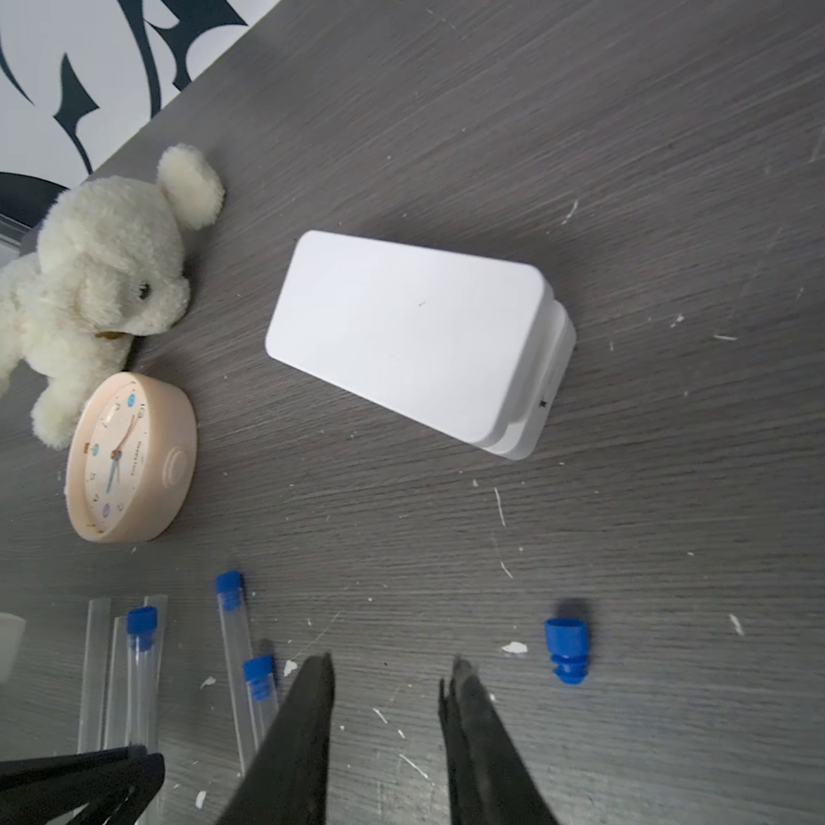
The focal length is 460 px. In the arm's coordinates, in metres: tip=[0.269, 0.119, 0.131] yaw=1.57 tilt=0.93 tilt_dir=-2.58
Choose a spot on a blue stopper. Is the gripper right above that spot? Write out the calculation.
Blue stopper: at (565, 631)
Where the gripper would land: (570, 622)
Gap right in the image ≈ -0.002 m
Gap up in the image ≈ -0.003 m
Image right, in the arm's axes = (cos(yaw), sin(yaw)) = (cos(1.57), sin(1.57)) = (0.001, 1.000)
Image up, in the arm's axes = (-sin(yaw), cos(yaw)) = (-1.000, 0.001)
Move = gap right × image right + gap up × image up = -0.002 × (0.001, 1.000) + (-0.003) × (-1.000, 0.001) = (0.003, -0.002) m
Target = tip + move = (0.269, 0.119) + (0.003, -0.002) = (0.272, 0.117) m
Distance to move = √(0.003² + (-0.002)²) = 0.004 m
Lined up (within 0.02 m)? 0.004 < 0.02, so yes
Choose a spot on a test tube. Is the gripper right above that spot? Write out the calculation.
Test tube: at (230, 582)
Where the gripper would land: (570, 622)
Gap right in the image ≈ -0.214 m
Gap up in the image ≈ 0.007 m
Image right, in the arm's axes = (cos(yaw), sin(yaw)) = (cos(1.57), sin(1.57)) = (0.001, 1.000)
Image up, in the arm's axes = (-sin(yaw), cos(yaw)) = (-1.000, 0.001)
Move = gap right × image right + gap up × image up = -0.214 × (0.001, 1.000) + 0.007 × (-1.000, 0.001) = (-0.007, -0.214) m
Target = tip + move = (0.269, 0.119) + (-0.007, -0.214) = (0.262, -0.095) m
Distance to move = √((-0.007)² + (-0.214)²) = 0.214 m
Lined up (within 0.02 m)? 0.214 ≥ 0.02, so no
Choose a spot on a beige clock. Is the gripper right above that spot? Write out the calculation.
Beige clock: at (134, 439)
Where the gripper would land: (570, 622)
Gap right in the image ≈ -0.293 m
Gap up in the image ≈ 0.099 m
Image right, in the arm's axes = (cos(yaw), sin(yaw)) = (cos(1.57), sin(1.57)) = (0.001, 1.000)
Image up, in the arm's axes = (-sin(yaw), cos(yaw)) = (-1.000, 0.001)
Move = gap right × image right + gap up × image up = -0.293 × (0.001, 1.000) + 0.099 × (-1.000, 0.001) = (-0.099, -0.293) m
Target = tip + move = (0.269, 0.119) + (-0.099, -0.293) = (0.170, -0.174) m
Distance to move = √((-0.099)² + (-0.293)²) = 0.309 m
Lined up (within 0.02 m)? 0.309 ≥ 0.02, so no
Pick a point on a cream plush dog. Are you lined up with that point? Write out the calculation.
Cream plush dog: at (61, 311)
Where the gripper would land: (570, 622)
Gap right in the image ≈ -0.300 m
Gap up in the image ≈ 0.174 m
Image right, in the arm's axes = (cos(yaw), sin(yaw)) = (cos(1.57), sin(1.57)) = (0.001, 1.000)
Image up, in the arm's axes = (-sin(yaw), cos(yaw)) = (-1.000, 0.001)
Move = gap right × image right + gap up × image up = -0.300 × (0.001, 1.000) + 0.174 × (-1.000, 0.001) = (-0.174, -0.300) m
Target = tip + move = (0.269, 0.119) + (-0.174, -0.300) = (0.095, -0.181) m
Distance to move = √((-0.174)² + (-0.300)²) = 0.347 m
Lined up (within 0.02 m)? 0.347 ≥ 0.02, so no
